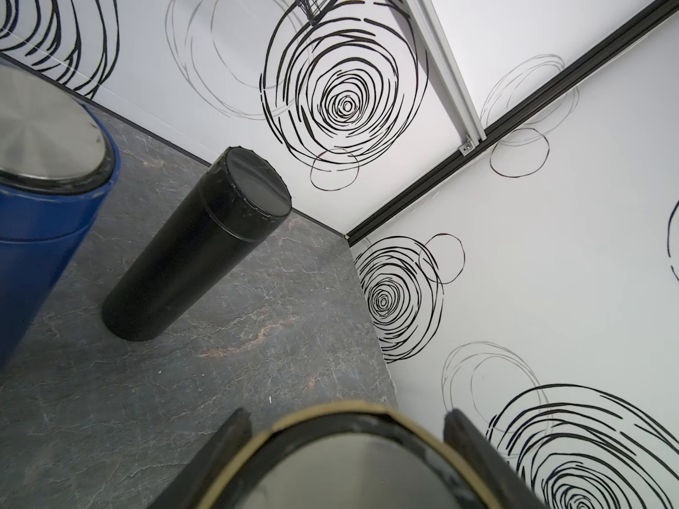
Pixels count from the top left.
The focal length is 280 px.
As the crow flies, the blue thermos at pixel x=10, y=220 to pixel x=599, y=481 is 72.5 cm.
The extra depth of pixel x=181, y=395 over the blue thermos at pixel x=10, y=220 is 20.2 cm.
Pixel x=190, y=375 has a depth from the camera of 32.9 cm.
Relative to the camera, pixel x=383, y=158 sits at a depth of 68.3 cm.
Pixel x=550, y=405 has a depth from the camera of 50.0 cm.
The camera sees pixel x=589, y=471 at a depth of 44.8 cm.
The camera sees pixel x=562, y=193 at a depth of 57.2 cm.
